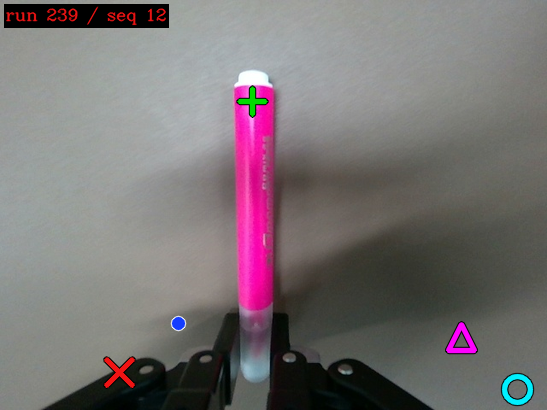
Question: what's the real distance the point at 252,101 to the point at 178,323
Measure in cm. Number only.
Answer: 10.8

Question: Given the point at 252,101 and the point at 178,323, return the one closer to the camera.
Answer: point at 252,101

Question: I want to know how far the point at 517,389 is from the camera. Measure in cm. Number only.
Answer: 15.9

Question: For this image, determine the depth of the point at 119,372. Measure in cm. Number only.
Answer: 10.8

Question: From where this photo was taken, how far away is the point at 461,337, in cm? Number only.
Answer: 15.4

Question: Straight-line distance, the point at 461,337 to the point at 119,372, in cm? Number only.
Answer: 14.6

